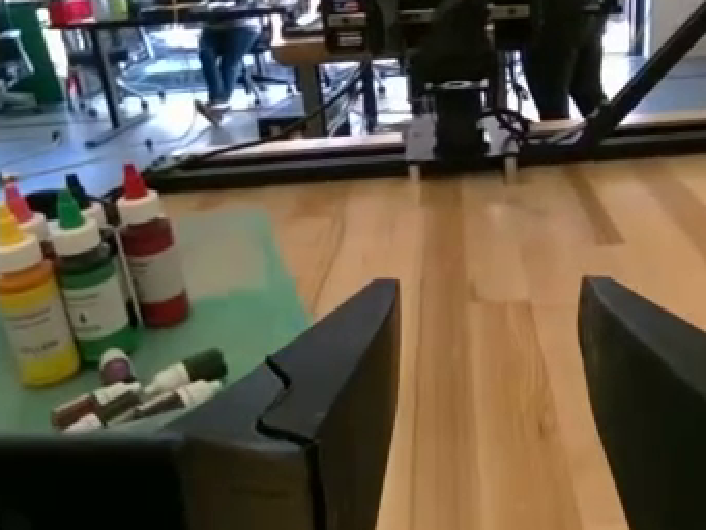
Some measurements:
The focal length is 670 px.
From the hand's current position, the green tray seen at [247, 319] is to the left.
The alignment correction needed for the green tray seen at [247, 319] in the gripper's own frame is 14.4 centimetres left and 19.2 centimetres down.
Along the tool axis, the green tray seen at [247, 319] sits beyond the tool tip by 32.4 centimetres.
